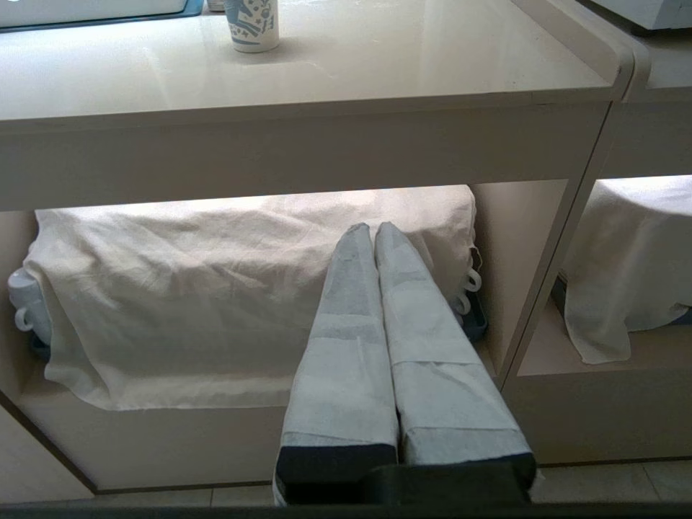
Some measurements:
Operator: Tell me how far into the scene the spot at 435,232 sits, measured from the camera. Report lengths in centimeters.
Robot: 72.8 cm.
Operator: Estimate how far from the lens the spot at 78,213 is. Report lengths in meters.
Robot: 0.765 m.
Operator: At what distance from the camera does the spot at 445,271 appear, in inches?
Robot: 29.5 in.
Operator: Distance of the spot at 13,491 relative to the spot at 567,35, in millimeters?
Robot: 1267 mm.
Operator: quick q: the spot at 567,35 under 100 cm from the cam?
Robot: Yes.
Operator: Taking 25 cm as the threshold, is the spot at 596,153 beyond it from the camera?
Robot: Yes.
